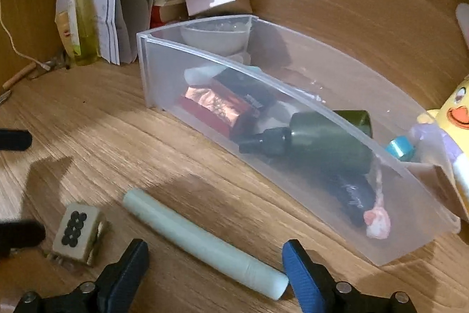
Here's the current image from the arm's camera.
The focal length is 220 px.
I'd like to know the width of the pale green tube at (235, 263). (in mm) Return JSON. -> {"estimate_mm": 15}
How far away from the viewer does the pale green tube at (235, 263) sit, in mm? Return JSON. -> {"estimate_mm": 110}
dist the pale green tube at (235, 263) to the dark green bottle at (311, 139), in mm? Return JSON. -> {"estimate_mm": 77}
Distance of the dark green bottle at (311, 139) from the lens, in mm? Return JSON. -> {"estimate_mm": 108}
